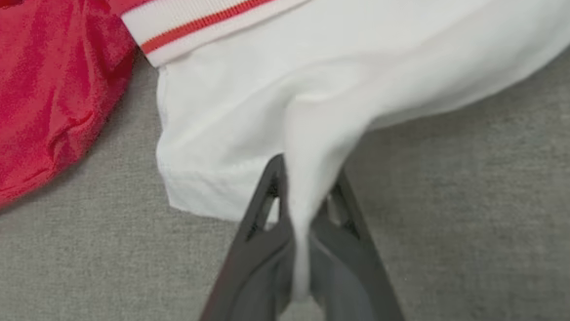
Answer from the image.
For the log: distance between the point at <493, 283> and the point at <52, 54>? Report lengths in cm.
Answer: 18.1 cm
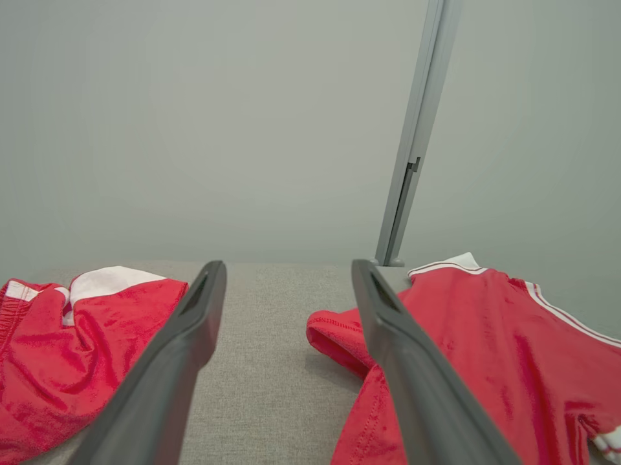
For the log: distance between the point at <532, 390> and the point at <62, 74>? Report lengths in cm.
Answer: 84.1 cm
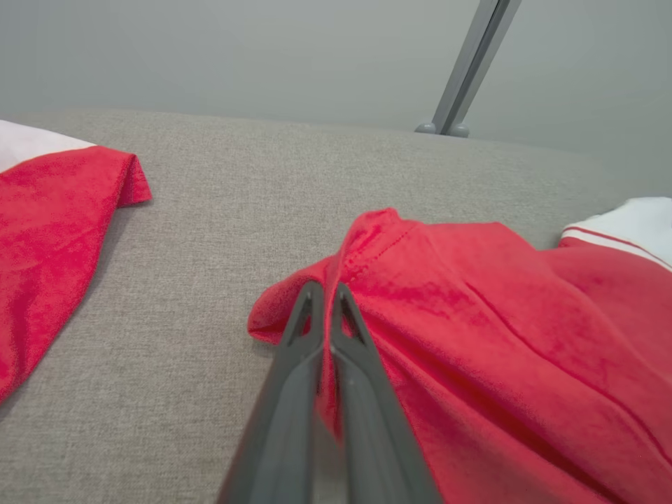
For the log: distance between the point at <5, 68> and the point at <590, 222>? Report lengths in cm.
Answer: 76.5 cm
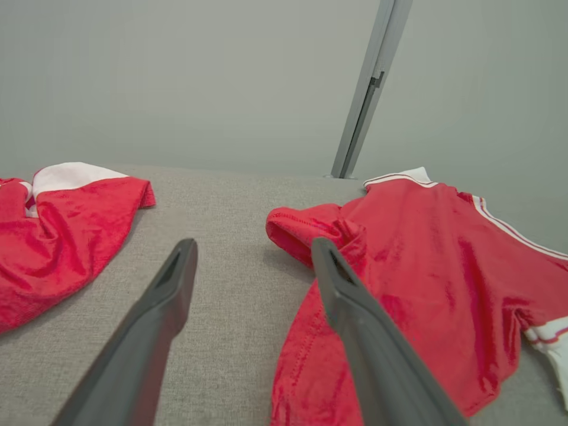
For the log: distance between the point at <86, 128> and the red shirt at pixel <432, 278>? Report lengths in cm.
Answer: 73.4 cm
